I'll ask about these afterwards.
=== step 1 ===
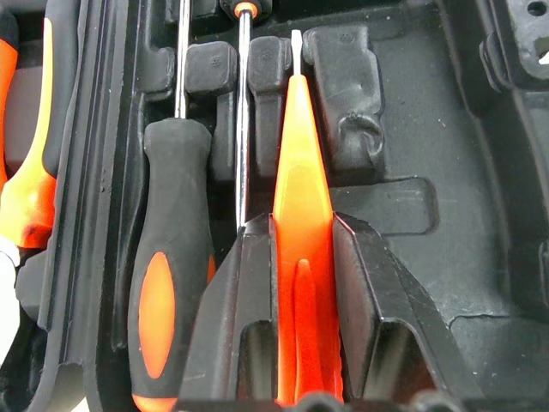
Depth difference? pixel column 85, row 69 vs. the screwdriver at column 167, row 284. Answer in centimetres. 2.5
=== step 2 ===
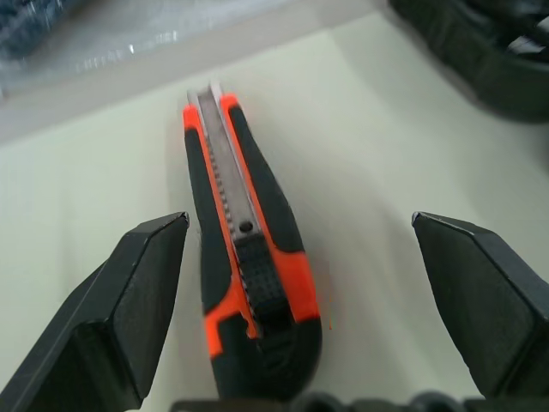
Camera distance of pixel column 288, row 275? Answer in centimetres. 11.0
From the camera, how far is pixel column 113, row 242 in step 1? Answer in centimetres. 10.6
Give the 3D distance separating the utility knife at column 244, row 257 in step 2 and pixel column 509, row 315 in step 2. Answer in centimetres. 7.4
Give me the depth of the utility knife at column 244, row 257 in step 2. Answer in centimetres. 11.4
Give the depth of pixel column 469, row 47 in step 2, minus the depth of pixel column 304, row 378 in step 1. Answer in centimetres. 7.1
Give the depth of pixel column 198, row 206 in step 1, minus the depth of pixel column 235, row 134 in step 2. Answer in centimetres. -3.5
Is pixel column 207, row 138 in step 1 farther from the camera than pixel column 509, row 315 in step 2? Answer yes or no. yes
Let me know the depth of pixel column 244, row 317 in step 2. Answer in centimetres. 10.4
